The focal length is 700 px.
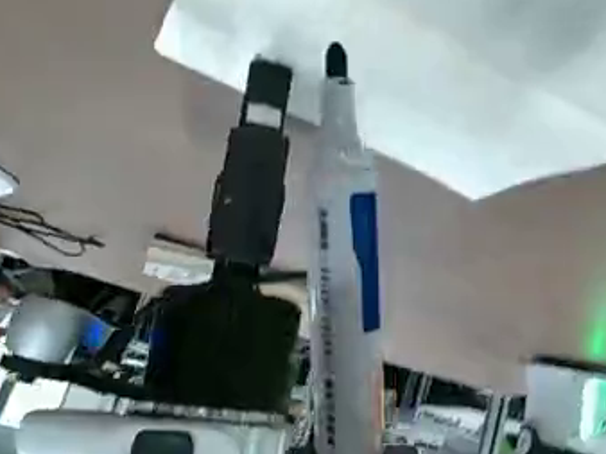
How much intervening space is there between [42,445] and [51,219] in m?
0.757

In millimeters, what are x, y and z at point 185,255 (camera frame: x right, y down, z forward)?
(-139, 35, 868)

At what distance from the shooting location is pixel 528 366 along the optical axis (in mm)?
946

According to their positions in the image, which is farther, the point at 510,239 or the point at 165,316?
the point at 510,239

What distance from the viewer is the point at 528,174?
0.369 metres

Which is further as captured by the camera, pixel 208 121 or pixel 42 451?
pixel 208 121

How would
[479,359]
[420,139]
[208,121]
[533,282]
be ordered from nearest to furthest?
[420,139]
[208,121]
[533,282]
[479,359]

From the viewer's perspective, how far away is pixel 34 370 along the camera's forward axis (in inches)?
11.66

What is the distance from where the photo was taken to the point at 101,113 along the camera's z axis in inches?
20.92

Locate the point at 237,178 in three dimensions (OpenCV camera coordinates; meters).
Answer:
(-0.028, -0.021, 0.313)

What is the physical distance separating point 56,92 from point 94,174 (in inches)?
7.70

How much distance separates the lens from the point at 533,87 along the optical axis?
11.17 inches

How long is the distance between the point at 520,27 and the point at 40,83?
0.371 metres

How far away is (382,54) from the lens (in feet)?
0.988

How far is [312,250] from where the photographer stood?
0.132 m

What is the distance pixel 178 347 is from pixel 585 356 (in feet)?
2.134

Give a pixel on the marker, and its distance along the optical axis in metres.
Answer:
(343, 262), 0.129 metres

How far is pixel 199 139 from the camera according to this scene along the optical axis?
513mm
